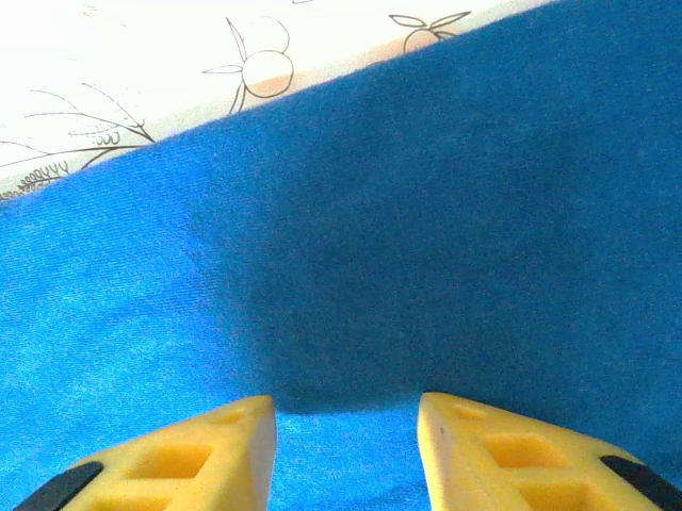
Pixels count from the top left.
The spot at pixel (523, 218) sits 8 centimeters from the camera.
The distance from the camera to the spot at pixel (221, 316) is 10 centimeters.
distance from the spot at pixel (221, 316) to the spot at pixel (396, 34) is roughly 7 centimeters
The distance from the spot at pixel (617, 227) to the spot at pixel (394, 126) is 4 centimeters.
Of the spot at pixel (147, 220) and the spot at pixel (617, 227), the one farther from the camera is the spot at pixel (147, 220).
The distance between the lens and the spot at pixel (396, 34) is 7 centimeters.
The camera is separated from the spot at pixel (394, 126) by 8 centimeters.
